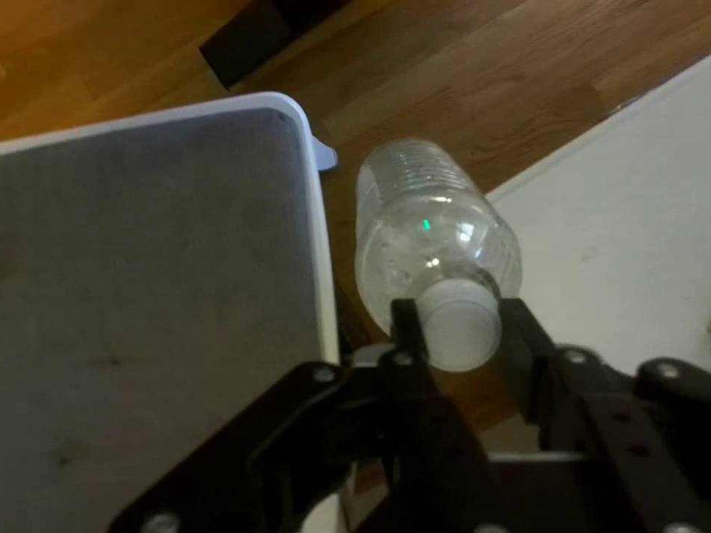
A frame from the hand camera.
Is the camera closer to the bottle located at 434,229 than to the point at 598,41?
yes
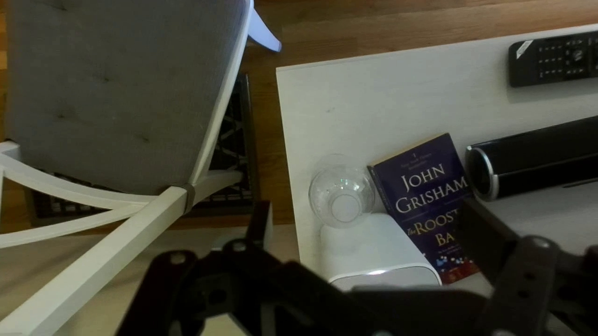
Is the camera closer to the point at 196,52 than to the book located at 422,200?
no
